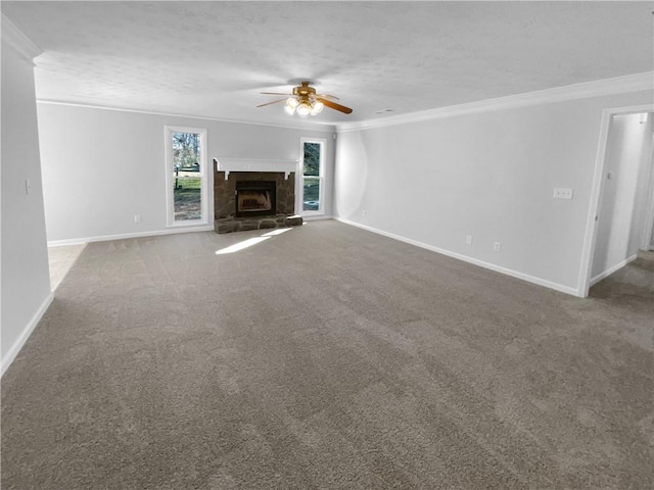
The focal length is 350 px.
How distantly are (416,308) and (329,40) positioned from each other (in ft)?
8.31

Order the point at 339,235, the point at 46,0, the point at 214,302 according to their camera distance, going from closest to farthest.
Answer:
the point at 46,0 < the point at 214,302 < the point at 339,235

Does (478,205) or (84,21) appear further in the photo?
(478,205)

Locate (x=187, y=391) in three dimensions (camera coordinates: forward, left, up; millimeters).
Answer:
(2195, 877, -922)

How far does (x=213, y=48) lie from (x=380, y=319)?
9.04 feet

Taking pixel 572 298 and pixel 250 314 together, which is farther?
pixel 572 298

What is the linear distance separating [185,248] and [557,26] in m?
5.26

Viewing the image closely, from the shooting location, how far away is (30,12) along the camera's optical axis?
2291 mm

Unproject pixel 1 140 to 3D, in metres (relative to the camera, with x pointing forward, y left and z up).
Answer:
(2.42, 2.26, 0.73)

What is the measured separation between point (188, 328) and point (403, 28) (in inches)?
113

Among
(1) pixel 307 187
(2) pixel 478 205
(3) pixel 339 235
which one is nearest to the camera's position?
(2) pixel 478 205

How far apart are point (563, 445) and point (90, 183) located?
6774mm

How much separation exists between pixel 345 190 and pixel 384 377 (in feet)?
20.2

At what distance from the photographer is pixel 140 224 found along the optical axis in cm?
631

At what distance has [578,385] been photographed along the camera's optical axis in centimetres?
238

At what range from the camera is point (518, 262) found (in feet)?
15.3

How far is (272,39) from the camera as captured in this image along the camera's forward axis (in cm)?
262

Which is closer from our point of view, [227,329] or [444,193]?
[227,329]

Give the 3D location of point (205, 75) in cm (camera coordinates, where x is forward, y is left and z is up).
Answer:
(368, 127, 179)

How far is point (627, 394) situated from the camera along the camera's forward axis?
7.54 feet

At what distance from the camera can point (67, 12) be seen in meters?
2.28

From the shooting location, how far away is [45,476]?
5.17ft

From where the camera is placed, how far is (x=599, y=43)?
8.35ft
